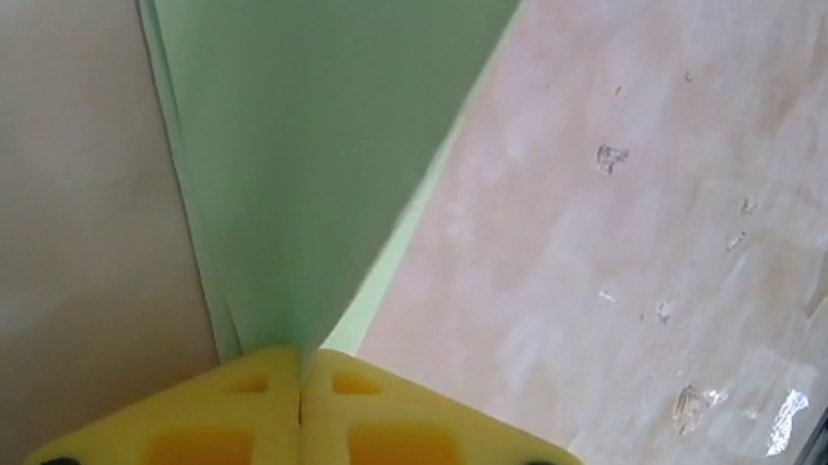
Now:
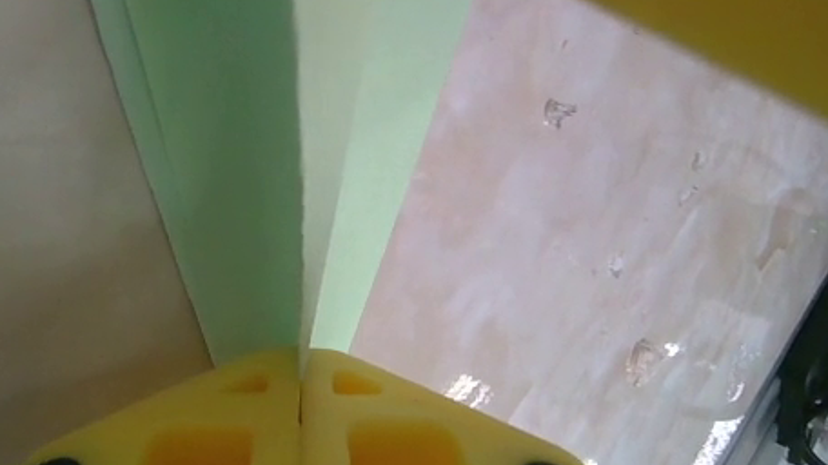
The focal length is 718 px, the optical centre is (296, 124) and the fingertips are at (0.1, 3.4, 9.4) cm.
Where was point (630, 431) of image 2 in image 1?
out of view
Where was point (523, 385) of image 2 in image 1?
[571, 430]
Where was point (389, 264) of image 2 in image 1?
[441, 303]
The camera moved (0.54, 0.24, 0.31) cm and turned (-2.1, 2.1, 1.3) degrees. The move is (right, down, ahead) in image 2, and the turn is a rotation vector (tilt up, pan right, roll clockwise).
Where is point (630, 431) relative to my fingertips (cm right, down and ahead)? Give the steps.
Match in image 1: out of view, so can't triangulate
Depth by eye ≈ 20.2 cm
Right of the camera ≈ 9.5 cm
Down from the camera ≈ 8.8 cm
From the fingertips = (right, down, depth) - fingertips = (9.5, 8.8, 20.2) - (0.1, 3.4, 9.4) = (9.4, 5.4, 10.8) cm
Between the fingers? no
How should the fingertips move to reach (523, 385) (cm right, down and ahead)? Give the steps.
Match in image 1: (571, 430)
Lens distortion: small
Without the rotation = (571, 430) rotated by (2.1, -2.1, -1.3) degrees = (544, 390)
Parallax in x = 544 - 523 = 21 px
Pixels from centre = 544 - 296 = 248 px
Depth = (focal length · move right - pixels from centre · move ahead) / parallax = (718 · 0.54 - 248 · 0.31) / 21 = (387.72 - 76.88) / 21 = 310.84 / 21 = 14.8 cm
Right of the camera = (x - centre x) · depth / focal length = (523 - 296) · 14.8 / 718 = 4.7 cm
Down from the camera = (y - centre y) · depth / focal length = (385 - 124) · 14.8 / 718 = 5.4 cm
From the fingertips = (right, down, depth) - fingertips = (4.7, 5.4, 14.8) - (0.1, 3.4, 9.4) = (4.6, 2.0, 5.4) cm
Between the fingers? no
